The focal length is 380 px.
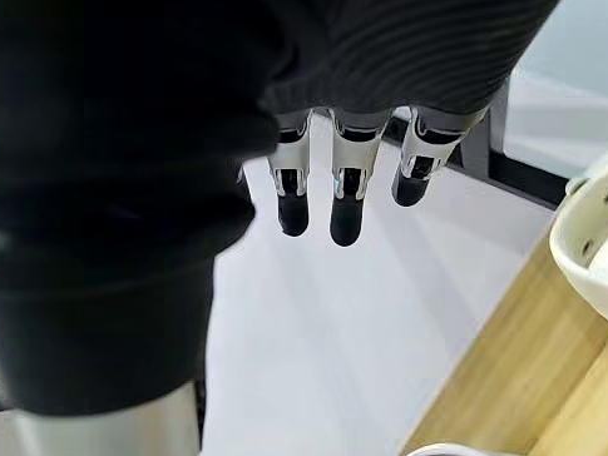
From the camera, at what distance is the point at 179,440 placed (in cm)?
6.4

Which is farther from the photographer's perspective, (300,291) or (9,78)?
(300,291)

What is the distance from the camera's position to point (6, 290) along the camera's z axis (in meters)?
0.045

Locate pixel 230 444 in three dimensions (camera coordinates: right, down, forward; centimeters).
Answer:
(-9.1, 26.7, 45.2)

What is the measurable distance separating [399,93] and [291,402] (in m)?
0.419

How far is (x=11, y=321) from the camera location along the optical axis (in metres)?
0.047

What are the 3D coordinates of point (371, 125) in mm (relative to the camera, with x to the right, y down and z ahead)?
(21, -31, 118)

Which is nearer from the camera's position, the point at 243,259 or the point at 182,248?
the point at 182,248

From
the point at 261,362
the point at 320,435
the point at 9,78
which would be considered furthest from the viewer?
the point at 261,362

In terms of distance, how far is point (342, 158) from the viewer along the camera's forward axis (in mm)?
144

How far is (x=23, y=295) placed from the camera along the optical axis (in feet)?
0.149

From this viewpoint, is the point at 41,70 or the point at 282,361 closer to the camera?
the point at 41,70

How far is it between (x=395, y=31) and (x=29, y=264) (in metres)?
0.058

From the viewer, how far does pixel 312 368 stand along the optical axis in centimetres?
42.0

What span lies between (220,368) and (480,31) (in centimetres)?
48.6

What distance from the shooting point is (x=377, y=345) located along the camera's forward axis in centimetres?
39.2

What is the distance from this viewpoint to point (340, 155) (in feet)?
0.470

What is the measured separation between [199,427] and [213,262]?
0.114ft

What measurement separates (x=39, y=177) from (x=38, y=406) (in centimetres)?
3.2

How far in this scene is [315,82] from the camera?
68 millimetres

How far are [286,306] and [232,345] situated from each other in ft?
0.303

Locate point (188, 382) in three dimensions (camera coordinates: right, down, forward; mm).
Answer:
(-19, 26, 62)

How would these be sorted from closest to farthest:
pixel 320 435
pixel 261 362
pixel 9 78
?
pixel 9 78 < pixel 320 435 < pixel 261 362
